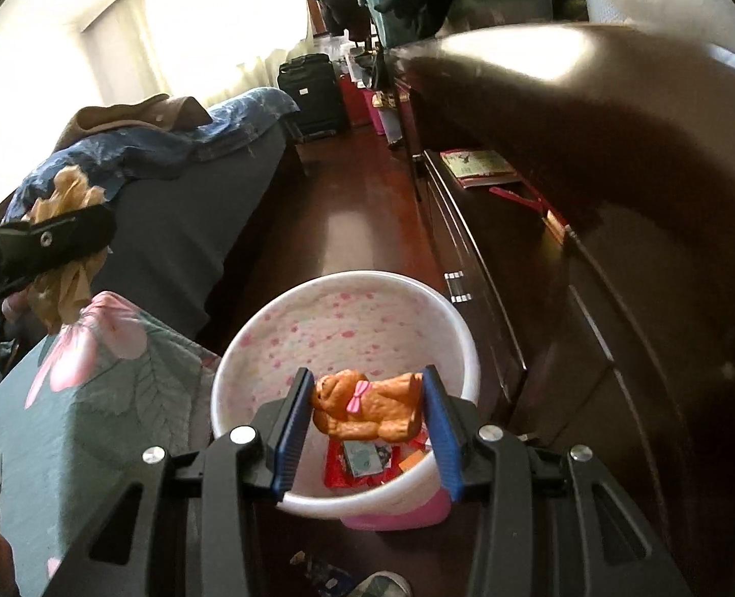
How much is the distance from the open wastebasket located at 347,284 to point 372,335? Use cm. ~7.9 cm.
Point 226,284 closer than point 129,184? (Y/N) N.
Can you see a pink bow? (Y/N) Y.
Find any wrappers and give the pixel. 362,461
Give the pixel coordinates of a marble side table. Not found.
